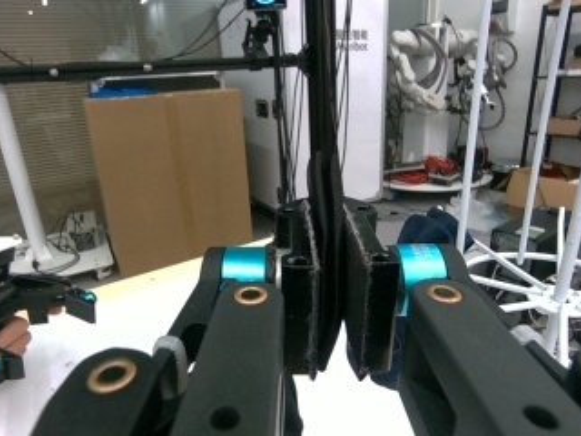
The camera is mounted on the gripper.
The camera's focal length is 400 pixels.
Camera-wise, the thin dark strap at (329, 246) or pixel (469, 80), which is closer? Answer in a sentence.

In the comparison between the thin dark strap at (329, 246) and pixel (469, 80), the closer to the camera is the thin dark strap at (329, 246).

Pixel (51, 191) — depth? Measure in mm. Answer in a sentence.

The z-distance from the camera to pixel (51, 191) is 2344 mm.

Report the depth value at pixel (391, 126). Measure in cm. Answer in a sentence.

Pixel (391, 126) appears at a camera distance of 316.7 cm.

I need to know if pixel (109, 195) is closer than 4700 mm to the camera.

Yes.

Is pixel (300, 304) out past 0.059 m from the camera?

Yes.

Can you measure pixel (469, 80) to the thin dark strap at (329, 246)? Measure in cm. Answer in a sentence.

Measured point to point, pixel (469, 80) and the thin dark strap at (329, 246) are 323.0 cm apart.

